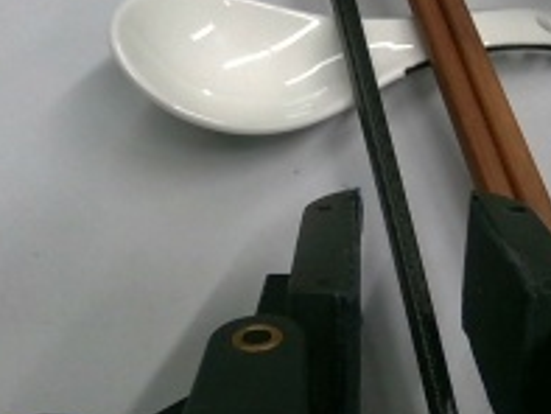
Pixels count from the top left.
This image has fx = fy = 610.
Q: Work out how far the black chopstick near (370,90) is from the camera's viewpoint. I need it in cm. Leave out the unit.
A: 14.0
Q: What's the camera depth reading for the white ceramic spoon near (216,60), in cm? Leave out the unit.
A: 14.0
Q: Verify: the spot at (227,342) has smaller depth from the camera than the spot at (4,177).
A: Yes
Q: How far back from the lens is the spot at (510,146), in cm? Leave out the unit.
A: 13.1
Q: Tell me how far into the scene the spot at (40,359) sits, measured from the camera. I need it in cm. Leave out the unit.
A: 11.6
